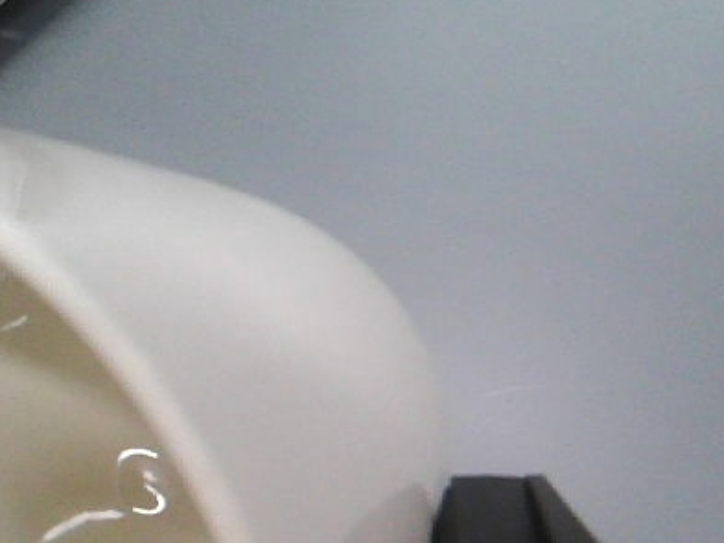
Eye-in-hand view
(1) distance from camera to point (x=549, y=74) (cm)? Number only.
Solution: 170.7
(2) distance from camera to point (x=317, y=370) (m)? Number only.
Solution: 0.103
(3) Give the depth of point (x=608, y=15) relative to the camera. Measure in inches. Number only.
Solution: 70.6
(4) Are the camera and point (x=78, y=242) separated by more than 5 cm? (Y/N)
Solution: Y
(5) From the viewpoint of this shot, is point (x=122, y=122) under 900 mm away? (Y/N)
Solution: N
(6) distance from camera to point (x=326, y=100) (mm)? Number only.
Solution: 1757
